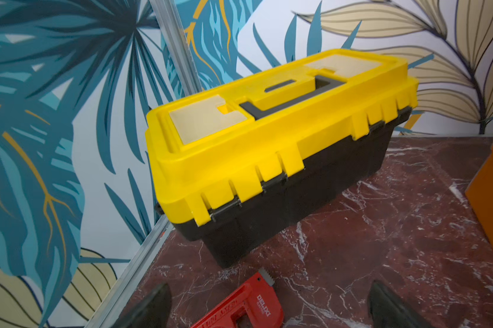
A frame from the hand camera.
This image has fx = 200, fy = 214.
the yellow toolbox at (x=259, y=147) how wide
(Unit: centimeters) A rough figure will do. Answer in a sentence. The estimated width of the yellow toolbox at (x=259, y=147) is 22 cm.
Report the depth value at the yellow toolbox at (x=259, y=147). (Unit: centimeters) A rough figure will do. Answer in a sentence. The estimated depth of the yellow toolbox at (x=259, y=147) from the camera is 20 cm.
